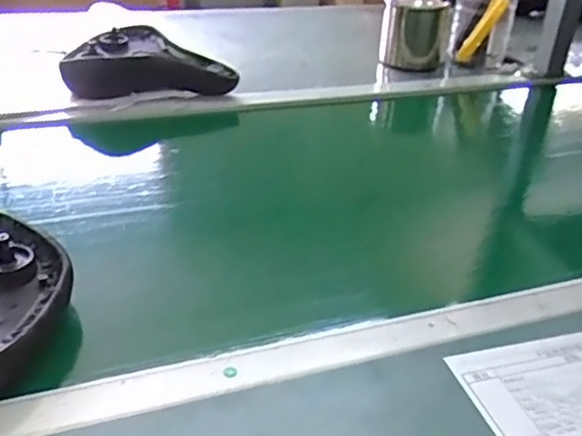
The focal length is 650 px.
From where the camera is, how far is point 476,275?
4.683 ft

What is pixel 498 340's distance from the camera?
0.559 m

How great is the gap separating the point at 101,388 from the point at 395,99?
35.69 inches

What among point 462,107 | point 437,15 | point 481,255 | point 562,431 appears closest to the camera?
point 562,431

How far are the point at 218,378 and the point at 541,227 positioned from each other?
0.869 m

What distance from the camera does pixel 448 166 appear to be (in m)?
1.335

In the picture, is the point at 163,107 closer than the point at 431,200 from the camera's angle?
Yes

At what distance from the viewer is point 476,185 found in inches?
51.53

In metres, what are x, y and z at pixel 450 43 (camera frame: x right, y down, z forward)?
(0.296, -0.323, 1.206)

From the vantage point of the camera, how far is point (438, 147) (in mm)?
1322

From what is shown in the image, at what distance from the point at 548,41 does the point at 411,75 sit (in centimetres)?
23.8

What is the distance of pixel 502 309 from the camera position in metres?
0.591

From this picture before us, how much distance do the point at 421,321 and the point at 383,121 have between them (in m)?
0.770

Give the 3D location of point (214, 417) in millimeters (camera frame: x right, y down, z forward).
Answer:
(-56, 147, 473)

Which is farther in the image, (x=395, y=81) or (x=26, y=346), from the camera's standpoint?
(x=395, y=81)

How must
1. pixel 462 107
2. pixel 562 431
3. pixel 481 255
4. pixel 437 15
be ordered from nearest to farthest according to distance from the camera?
pixel 562 431 < pixel 437 15 < pixel 462 107 < pixel 481 255

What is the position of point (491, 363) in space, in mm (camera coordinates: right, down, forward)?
(162, 118, 517)

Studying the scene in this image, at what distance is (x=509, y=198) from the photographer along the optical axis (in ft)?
4.027

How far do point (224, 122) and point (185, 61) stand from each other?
116 millimetres

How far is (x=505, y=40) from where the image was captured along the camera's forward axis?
3.879ft

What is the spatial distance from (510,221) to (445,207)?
0.632 ft

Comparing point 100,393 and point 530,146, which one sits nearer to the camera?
point 100,393

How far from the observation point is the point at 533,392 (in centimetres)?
50.1
